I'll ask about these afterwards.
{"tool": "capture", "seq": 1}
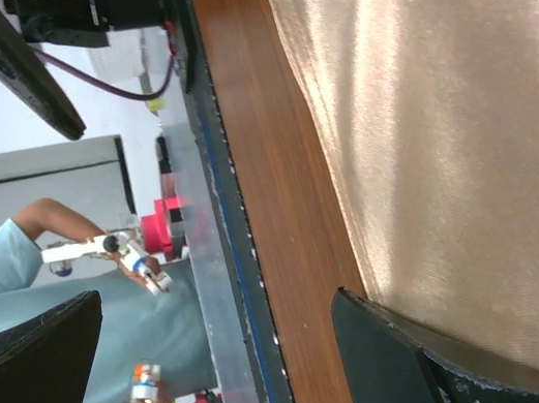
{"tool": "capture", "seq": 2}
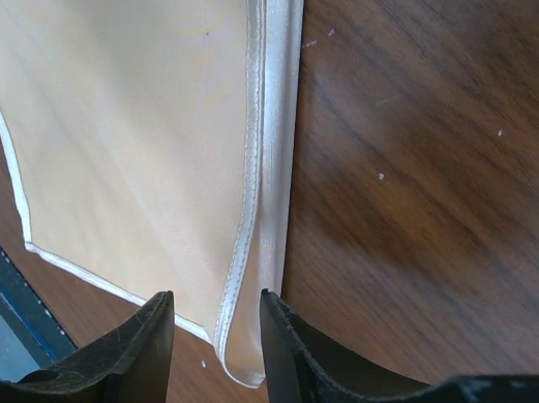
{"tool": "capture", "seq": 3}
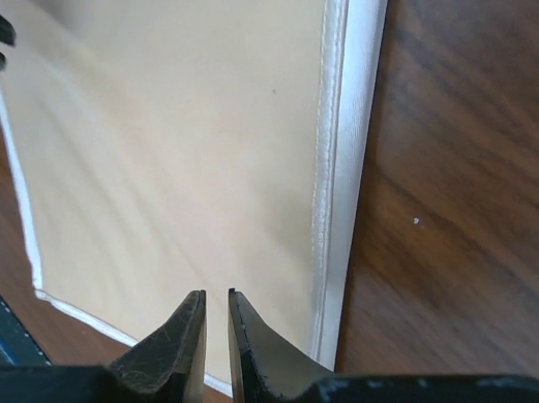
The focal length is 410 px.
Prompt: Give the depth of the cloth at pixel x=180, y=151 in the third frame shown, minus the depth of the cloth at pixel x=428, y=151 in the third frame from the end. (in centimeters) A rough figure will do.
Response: 9

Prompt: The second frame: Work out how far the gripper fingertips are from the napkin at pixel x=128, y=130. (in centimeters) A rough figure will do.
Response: 11

